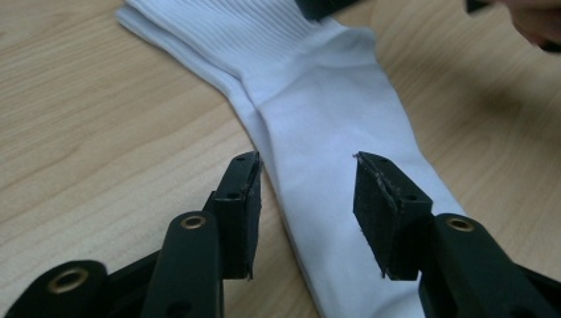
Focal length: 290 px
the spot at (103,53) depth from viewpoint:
16.5 cm
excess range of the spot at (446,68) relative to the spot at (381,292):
8.3 cm
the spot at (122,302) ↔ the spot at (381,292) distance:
10.0 cm
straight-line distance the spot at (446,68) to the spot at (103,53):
22.4 cm
